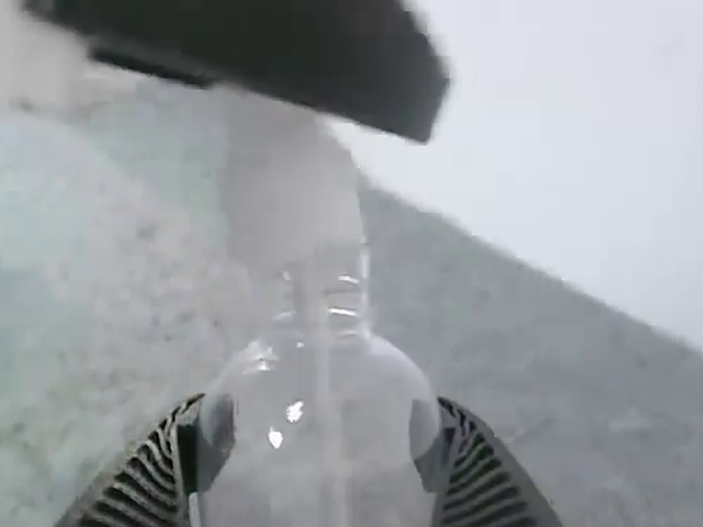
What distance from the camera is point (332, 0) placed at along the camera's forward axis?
0.080 metres

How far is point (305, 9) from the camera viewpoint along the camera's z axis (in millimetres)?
77

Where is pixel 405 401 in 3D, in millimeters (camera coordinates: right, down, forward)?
(9, 24, 110)

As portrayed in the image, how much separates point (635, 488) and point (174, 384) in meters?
0.248

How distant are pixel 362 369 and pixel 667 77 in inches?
16.23

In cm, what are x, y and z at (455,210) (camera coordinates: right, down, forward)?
(9.2, -4.6, 55.7)

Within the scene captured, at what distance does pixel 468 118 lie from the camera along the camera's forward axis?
547 millimetres

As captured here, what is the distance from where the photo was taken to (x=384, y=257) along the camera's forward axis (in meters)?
0.471

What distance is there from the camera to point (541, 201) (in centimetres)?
52.2

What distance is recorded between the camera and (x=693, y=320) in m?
0.466

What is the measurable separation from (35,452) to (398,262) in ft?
0.886

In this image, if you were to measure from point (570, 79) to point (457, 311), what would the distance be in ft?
0.654

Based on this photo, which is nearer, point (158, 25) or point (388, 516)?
point (158, 25)

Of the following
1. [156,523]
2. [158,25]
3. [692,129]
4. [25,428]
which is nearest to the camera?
[158,25]

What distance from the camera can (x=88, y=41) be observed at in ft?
0.205

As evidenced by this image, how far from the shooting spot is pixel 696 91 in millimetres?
425

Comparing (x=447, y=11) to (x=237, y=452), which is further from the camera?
(x=447, y=11)

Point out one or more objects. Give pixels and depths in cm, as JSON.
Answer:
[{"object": "bottle", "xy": [311, 506], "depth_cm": 10.6}]
